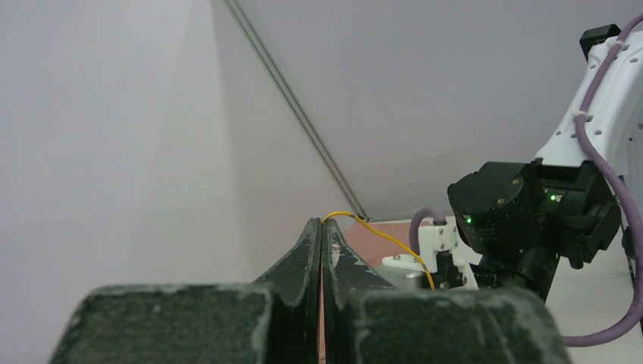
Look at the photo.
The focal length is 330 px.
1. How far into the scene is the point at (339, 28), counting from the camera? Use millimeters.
approximately 841 mm
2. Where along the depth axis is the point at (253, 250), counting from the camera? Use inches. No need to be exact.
approximately 34 in
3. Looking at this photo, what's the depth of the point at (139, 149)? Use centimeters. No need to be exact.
approximately 69 cm
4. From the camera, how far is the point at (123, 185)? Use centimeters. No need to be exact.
approximately 66 cm
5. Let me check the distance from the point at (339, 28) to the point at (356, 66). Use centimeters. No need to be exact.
approximately 11 cm
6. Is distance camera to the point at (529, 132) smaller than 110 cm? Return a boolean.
true
